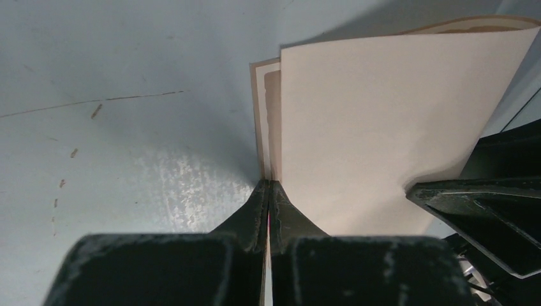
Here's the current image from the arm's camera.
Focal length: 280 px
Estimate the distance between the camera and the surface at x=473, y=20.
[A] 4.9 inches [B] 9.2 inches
A

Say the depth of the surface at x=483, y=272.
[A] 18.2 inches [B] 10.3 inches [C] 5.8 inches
A

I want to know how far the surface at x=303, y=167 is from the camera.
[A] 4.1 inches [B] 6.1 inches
B

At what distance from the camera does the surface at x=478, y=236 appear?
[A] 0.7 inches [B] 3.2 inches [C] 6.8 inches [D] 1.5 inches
C

